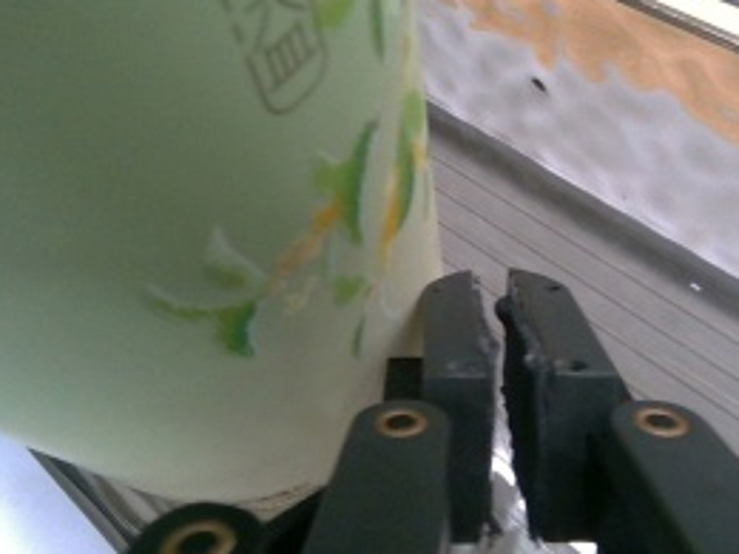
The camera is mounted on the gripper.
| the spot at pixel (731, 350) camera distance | 167 millimeters. |
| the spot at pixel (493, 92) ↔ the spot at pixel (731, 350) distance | 110 millimeters. |
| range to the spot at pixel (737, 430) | 157 millimeters. |
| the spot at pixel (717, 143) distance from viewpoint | 149 millimeters. |
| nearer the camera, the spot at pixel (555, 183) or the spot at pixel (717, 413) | The spot at pixel (717, 413). |
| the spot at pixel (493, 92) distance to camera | 204 millimeters. |
